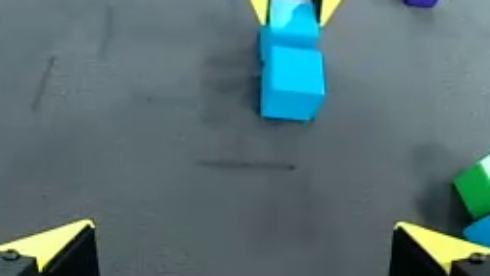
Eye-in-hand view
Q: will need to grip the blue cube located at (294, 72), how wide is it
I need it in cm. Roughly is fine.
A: 3 cm
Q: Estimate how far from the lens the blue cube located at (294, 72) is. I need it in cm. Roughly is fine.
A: 22 cm
